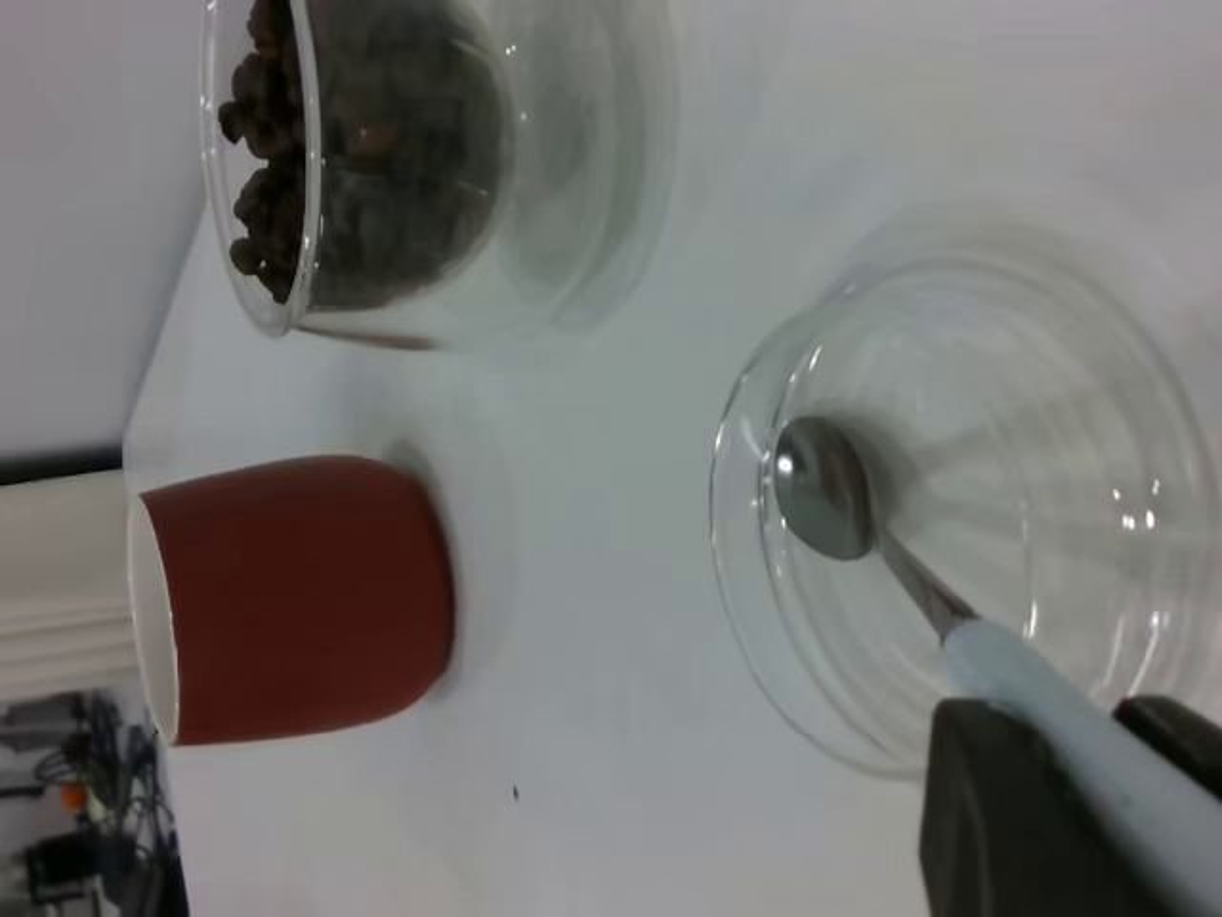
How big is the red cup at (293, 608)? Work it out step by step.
Real span ≈ 8.8 cm
Opposite edges: (272, 465), (313, 733)
Apparent span = √((313 - 272)² + (733 - 465)²) = 271 px
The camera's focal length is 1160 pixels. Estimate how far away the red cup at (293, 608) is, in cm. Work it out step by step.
Distance = focal length × real span / apparent span = 1160 × 8.8 / 271 = 37.7 cm
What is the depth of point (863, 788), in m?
0.226
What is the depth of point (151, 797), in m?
1.552
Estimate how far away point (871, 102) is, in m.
0.203
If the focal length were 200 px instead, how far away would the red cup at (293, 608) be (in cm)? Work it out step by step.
Distance = focal length × real span / apparent span = 200 × 8.8 / 271 = 6.5 cm
